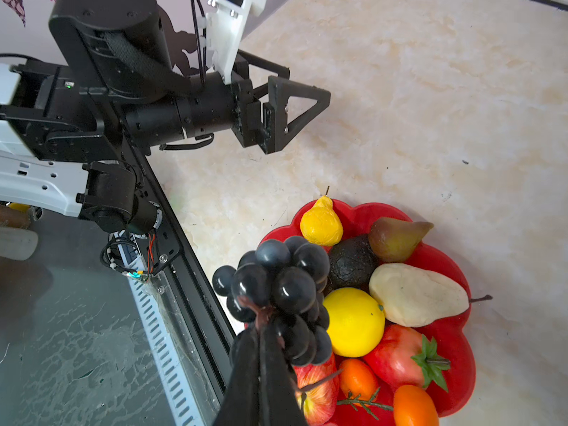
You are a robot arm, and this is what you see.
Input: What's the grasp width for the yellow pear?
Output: 5.0 centimeters.
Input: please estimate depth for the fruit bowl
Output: 24.6 centimeters.
